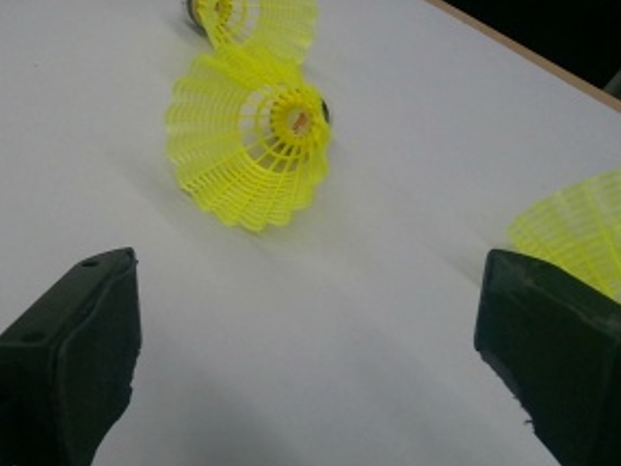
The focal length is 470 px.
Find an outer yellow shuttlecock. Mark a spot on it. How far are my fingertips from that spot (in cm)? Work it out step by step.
Where the fingertips would meet: at (304, 272), depth ≈ 11.2 cm
Outer yellow shuttlecock: at (247, 14), depth ≈ 24.5 cm
Forward = object depth - fingertip depth = 24.5 - 11.2 = 13.3 cm
Right of the fingertips ≈ -1.9 cm
Down from the fingertips ≈ -12.7 cm
Total distance = √(forward² + right² + down²) = √(13.3² + (-1.9)² + (-12.7)²) = 18.5 cm
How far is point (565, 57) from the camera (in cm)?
144.3
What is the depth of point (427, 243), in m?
0.199
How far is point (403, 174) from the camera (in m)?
0.229
